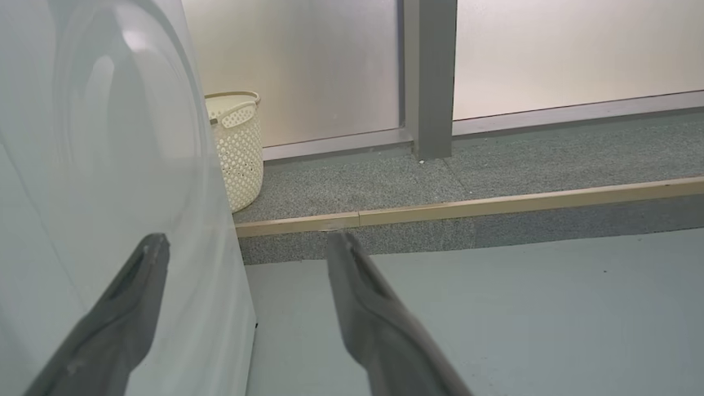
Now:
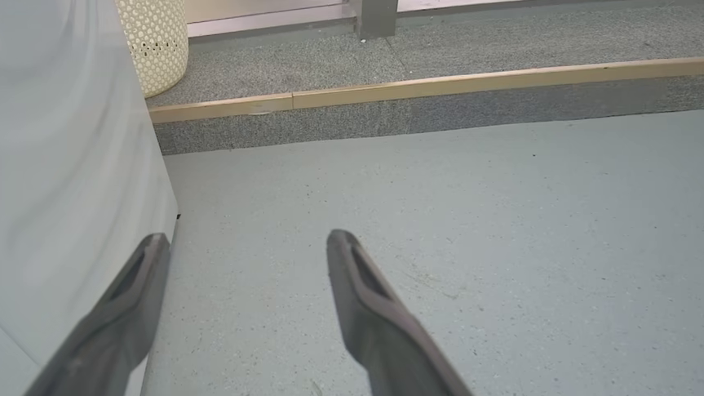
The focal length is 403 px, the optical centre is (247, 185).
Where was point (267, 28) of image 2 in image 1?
[331, 151]
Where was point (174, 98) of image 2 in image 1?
[250, 215]
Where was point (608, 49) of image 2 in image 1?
[667, 165]
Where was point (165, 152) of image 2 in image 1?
[244, 262]
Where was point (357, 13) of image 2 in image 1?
[414, 137]
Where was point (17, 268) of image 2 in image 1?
[157, 374]
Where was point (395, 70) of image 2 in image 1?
[455, 189]
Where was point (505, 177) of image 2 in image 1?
[578, 294]
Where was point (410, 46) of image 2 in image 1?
[468, 166]
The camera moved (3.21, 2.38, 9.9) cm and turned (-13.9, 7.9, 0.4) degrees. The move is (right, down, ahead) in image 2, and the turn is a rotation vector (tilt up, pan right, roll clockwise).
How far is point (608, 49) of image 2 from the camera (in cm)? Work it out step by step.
Match in image 1: (667, 165)
Lens distortion: too large to triangulate
Depth by eye ≈ 80.9 cm
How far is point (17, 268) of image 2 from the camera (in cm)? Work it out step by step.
Match in image 1: (157, 374)
Lens distortion: small
With the camera's turn undone = (157, 374) rotated by (13.9, -7.9, -0.4) degrees = (107, 271)
Parallax in x = 107 - 17 = 90 px
Pixels from centre = 107 - 247 = -140 px
Depth = (focal length * move right - pixels from centre * move ahead) / parallax = (403 * 3.21 - (-140) * 9.9) / 90 = (1293.63 - (-1386)) / 90 = 2679.63 / 90 = 29.8 cm
